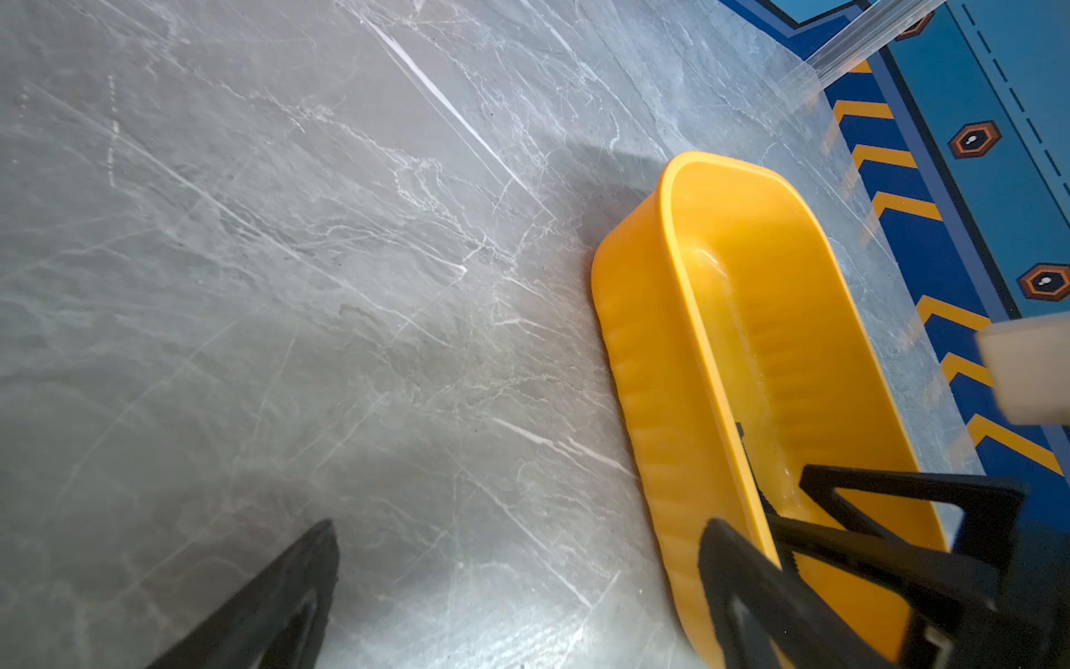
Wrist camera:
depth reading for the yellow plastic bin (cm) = 27.4
